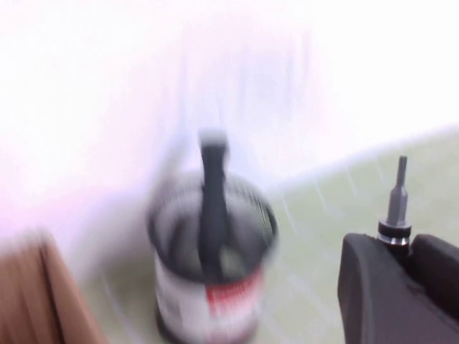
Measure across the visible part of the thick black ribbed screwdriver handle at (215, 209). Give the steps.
True size ≈ 1.9 cm
Opposite edges: (202, 209), (227, 210)
Size in the image = √((227 − 202)² + (210 − 209)²) = 25 px
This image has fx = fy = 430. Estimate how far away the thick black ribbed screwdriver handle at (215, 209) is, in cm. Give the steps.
Depth = focal length × true size ÷ size in the image = 430 × 1.9 ÷ 25 = 32.7 cm
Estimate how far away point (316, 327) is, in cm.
36.5
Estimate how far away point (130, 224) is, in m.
0.363
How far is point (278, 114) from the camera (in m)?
0.385
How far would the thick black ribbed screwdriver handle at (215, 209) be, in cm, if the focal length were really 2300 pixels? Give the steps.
Depth = focal length × true size ÷ size in the image = 2300 × 1.9 ÷ 25 = 174.8 cm
